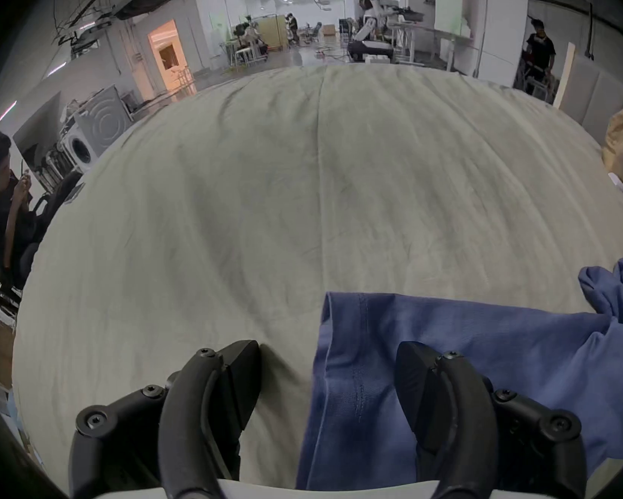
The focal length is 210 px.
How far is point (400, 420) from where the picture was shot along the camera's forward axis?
0.083 meters

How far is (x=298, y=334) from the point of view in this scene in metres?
0.113

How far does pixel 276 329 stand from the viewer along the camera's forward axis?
114 mm

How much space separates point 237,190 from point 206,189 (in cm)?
3.9

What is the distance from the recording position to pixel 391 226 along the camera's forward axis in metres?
0.137

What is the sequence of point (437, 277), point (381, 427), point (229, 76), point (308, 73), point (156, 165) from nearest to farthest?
point (381, 427)
point (437, 277)
point (156, 165)
point (308, 73)
point (229, 76)

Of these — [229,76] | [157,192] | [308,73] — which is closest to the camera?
[157,192]

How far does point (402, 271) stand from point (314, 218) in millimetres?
69

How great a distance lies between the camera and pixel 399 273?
0.388 ft

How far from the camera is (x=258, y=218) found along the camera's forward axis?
0.512ft

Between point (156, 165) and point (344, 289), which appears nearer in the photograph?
point (344, 289)

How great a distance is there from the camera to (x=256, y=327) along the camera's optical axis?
11.5 centimetres

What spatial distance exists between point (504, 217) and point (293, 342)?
184 mm

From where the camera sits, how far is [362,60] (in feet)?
7.764

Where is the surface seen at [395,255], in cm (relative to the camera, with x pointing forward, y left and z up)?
(12.5, -5.1, -0.4)

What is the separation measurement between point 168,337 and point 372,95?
15.48 inches

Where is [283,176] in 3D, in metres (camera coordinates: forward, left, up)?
(0.180, 0.025, 0.064)

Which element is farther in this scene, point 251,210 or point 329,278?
point 251,210

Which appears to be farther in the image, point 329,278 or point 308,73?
point 308,73

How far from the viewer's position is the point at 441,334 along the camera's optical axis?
10.1cm

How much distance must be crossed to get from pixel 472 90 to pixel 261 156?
51.1cm

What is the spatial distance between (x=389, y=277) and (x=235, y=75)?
16.079 feet

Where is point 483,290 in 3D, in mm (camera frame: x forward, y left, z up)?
(102, -105, -26)
